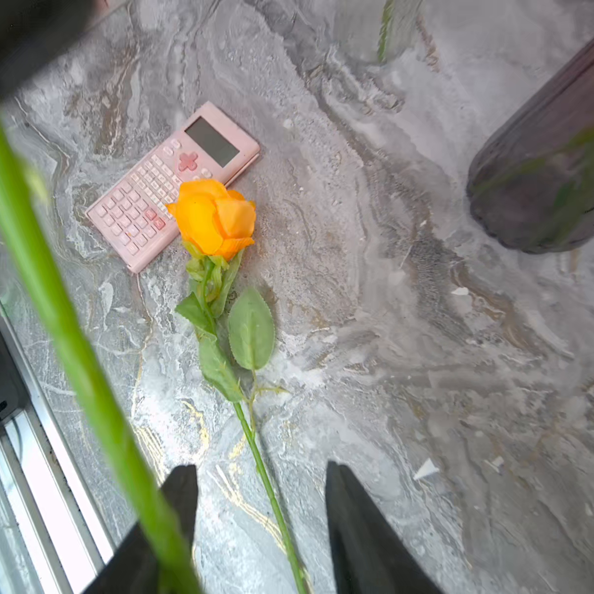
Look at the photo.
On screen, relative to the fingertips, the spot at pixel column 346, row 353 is higher.
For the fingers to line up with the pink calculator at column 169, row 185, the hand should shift 93 mm to the left.
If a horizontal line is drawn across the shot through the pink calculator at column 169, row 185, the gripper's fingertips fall below it.
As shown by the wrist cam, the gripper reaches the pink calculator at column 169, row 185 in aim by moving up.
